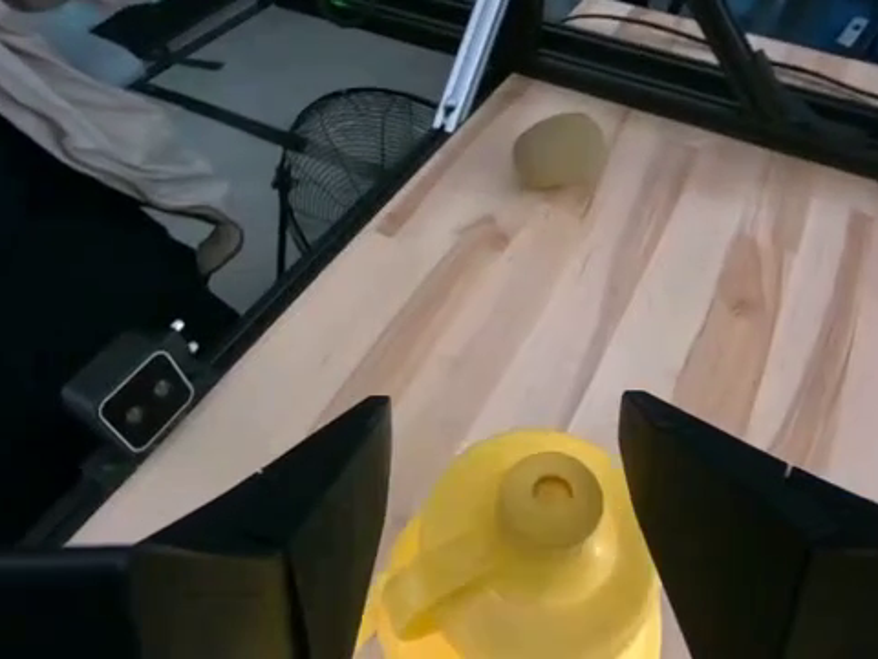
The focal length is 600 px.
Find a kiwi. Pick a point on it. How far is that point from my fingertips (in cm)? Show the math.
Where the fingertips would meet: pixel (519, 425), depth ≈ 10.9 cm
Kiwi: pixel (560, 147), depth ≈ 42.3 cm
Forward = object depth − fingertip depth = 42.3 − 10.9 = 31.4 cm
Right of the fingertips ≈ 6.0 cm
Down from the fingertips ≈ -14.4 cm
Total distance = √(forward² + right² + down²) = √(31.4² + 6.0² + (-14.4)²) = 35.1 cm
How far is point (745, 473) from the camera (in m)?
0.074
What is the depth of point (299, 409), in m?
0.329
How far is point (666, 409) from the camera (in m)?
0.100
